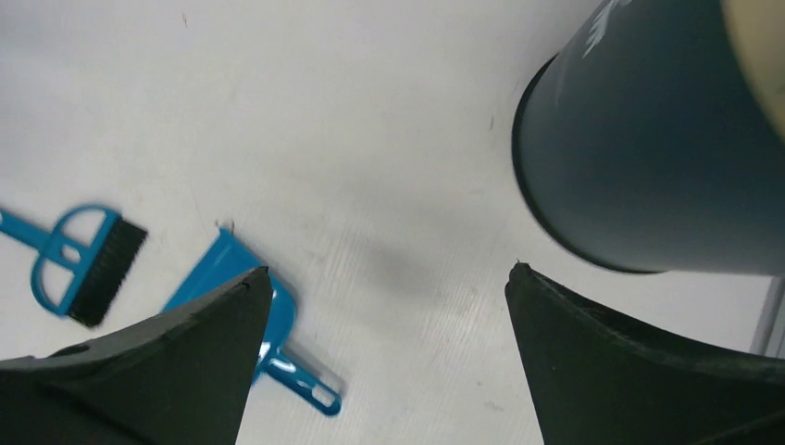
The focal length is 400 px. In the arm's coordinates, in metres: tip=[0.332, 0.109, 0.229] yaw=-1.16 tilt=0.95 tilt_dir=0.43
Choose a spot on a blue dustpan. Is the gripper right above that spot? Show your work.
Blue dustpan: at (227, 260)
Going straight down, the gripper lands at: (392, 258)
Error right in the image ≈ -0.154 m
Error up in the image ≈ -0.002 m
Image right, in the arm's axes = (cos(yaw), sin(yaw)) = (cos(-1.16), sin(-1.16)) = (0.399, -0.917)
Image up, in the arm's axes = (-sin(yaw), cos(yaw)) = (0.917, 0.399)
Move = error right · image right + error up · image up = -0.154 · (0.399, -0.917) + (-0.002) · (0.917, 0.399) = (-0.063, 0.140) m
New position = tip + move = (0.332, 0.109) + (-0.063, 0.140) = (0.269, 0.249) m
Distance to move = √((-0.063)² + 0.140²) = 0.154 m
Lined up (within 0.02 m)? 0.154 ≥ 0.02, so no
